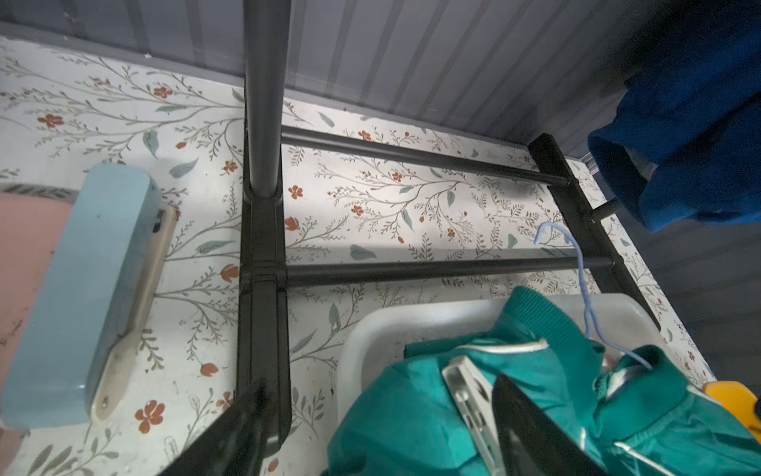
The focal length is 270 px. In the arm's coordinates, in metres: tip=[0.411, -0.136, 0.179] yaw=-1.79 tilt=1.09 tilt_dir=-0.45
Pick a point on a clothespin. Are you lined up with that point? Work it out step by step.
Clothespin: at (473, 408)
Spot straight below the gripper: (336, 398)
Offset right in the picture: about 0.053 m
Offset up in the picture: about -0.005 m
Picture right, in the arm's axes = (cos(yaw), sin(yaw)) = (cos(-1.79), sin(-1.79)) = (-0.217, -0.976)
Picture up, in the arm's axes = (-sin(yaw), cos(yaw)) = (0.976, -0.217)
Move = offset right * picture right + offset up * picture up = 0.053 * (-0.217, -0.976) + (-0.005) * (0.976, -0.217) = (-0.016, -0.051) m
New position = tip + move = (0.411, -0.136) + (-0.016, -0.051) = (0.395, -0.187) m
Distance to move = sqrt((-0.016)^2 + (-0.051)^2) = 0.053 m
Lined up (within 0.02 m)? 0.053 >= 0.02, so no
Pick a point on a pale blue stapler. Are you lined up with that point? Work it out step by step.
Pale blue stapler: at (83, 296)
Spot straight below the gripper: (336, 398)
Offset right in the picture: about -0.142 m
Offset up in the picture: about 0.048 m
Picture right, in the arm's axes = (cos(yaw), sin(yaw)) = (cos(-1.79), sin(-1.79)) = (-0.217, -0.976)
Picture up, in the arm's axes = (-sin(yaw), cos(yaw)) = (0.976, -0.217)
Move = offset right * picture right + offset up * picture up = -0.142 * (-0.217, -0.976) + 0.048 * (0.976, -0.217) = (0.078, 0.128) m
New position = tip + move = (0.411, -0.136) + (0.078, 0.128) = (0.489, -0.008) m
Distance to move = sqrt(0.078^2 + 0.128^2) = 0.150 m
Lined up (within 0.02 m)? 0.150 >= 0.02, so no
